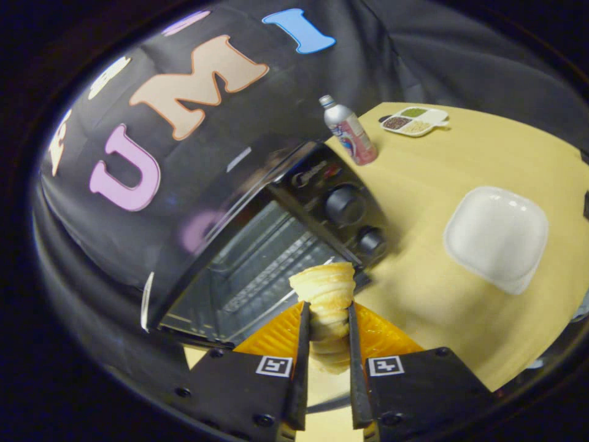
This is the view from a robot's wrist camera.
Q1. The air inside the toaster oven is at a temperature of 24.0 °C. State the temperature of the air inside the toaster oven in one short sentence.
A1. The air inside the toaster oven is at 24.0 °C.

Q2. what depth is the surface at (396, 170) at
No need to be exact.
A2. 0.34 metres.

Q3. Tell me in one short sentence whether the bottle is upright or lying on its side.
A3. The bottle is upright.

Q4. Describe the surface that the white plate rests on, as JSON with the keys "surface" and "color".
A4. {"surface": "table", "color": "yellow"}

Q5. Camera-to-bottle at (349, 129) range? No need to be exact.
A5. 0.36 metres.

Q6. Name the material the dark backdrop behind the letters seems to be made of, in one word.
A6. Fabric

